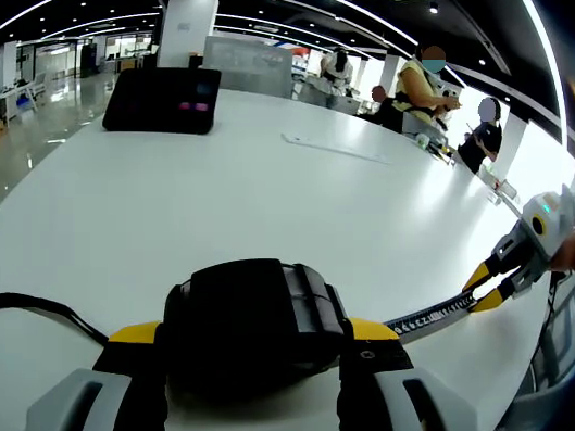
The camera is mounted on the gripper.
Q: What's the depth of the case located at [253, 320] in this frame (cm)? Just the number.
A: 6.8
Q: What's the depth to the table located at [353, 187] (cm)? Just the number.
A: 39.2
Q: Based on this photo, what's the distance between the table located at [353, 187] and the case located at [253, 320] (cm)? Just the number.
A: 35.7
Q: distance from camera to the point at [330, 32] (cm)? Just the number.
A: 520.7
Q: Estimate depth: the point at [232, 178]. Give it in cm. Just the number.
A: 30.6
